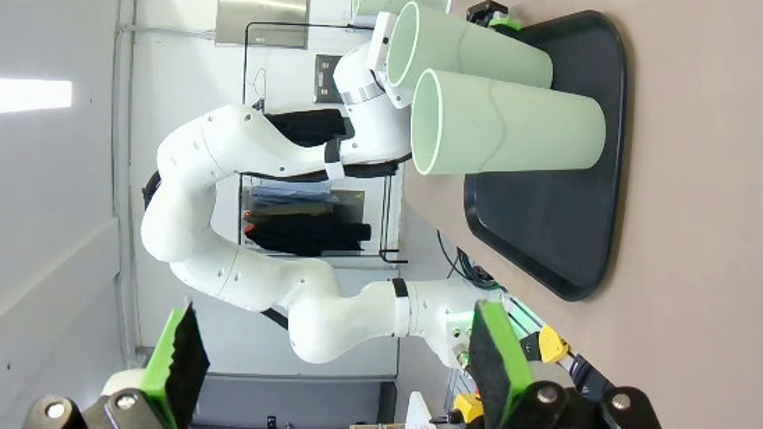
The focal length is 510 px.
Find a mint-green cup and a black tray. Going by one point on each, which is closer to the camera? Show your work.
Mint-green cup: at (472, 124), depth ~ 36.8 cm
Black tray: at (547, 222), depth ~ 48.8 cm
Depths: 36.8 < 48.8
Answer: mint-green cup
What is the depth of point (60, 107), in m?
3.006
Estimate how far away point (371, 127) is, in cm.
75.9
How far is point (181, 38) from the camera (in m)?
4.222
